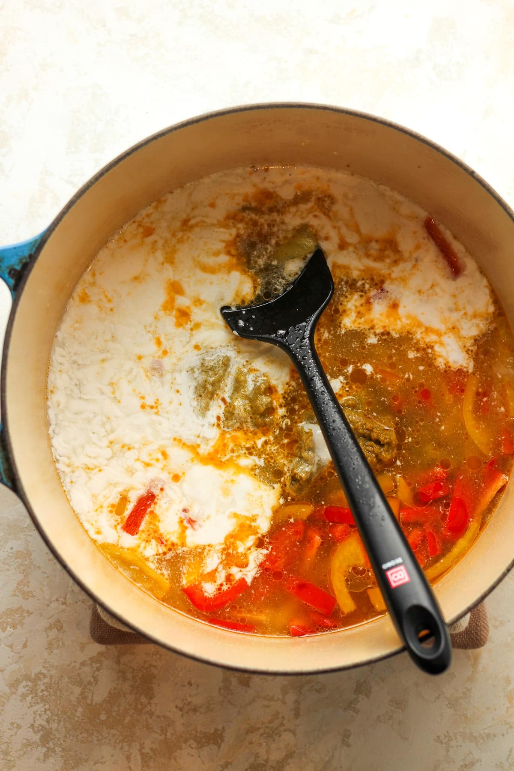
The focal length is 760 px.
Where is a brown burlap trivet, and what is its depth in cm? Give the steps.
Position in the image: (459, 630)
Endpoints: (89, 630), (487, 630)
Apparent span = 487 - 89 = 398 px
Real span ≈ 23.0 cm
Distance = focal length · real span / apparent span = 760 · 23.0 / 398 = 43.9 cm
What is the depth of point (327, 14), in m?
0.465
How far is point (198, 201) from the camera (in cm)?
46.4
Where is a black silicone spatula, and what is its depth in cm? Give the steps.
Position in the image: (351, 462)
Endpoints: (279, 295), (440, 671)
Apparent span = √((440 - 279)² + (671 - 295)²) = 409 px
Real span ≈ 20.5 cm
Distance = focal length · real span / apparent span = 760 · 20.5 / 409 = 38.1 cm
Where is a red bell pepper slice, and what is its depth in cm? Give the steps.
Position in the image: (215, 598)
Endpoints: (188, 598), (247, 587)
Apparent span = √((247 - 188)² + (598 - 587)²) = 60 px
Real span ≈ 3.5 cm
Distance = focal length · real span / apparent span = 760 · 3.5 / 60 = 44.3 cm
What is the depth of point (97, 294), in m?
0.455
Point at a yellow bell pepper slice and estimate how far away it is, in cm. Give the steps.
Position in the image: (472, 419)
Endpoints: (467, 375), (484, 454)
Apparent span = √((484 - 467)² + (454 - 375)²) = 81 px
Real span ≈ 4.8 cm
Distance = focal length · real span / apparent span = 760 · 4.8 / 81 = 45.0 cm
